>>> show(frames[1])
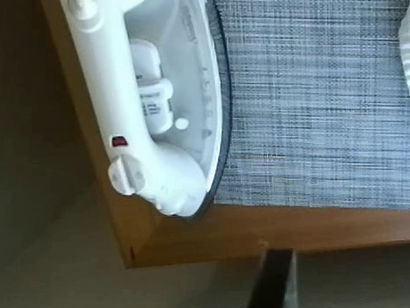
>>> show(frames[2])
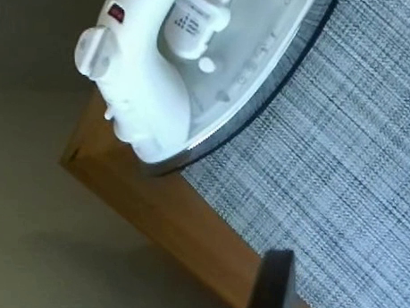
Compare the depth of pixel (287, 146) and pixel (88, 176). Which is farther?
Pixel (88, 176) is the more distant one.
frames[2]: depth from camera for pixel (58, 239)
Pixel (58, 239) sits about 25.2 inches away.
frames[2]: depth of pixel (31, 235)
It's 24.8 inches away.
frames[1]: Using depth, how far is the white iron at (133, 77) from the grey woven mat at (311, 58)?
Estimated: 6.3 inches.
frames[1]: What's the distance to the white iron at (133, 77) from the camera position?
Maybe 19.6 inches.
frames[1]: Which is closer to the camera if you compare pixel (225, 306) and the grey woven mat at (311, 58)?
The nearer one is the grey woven mat at (311, 58).
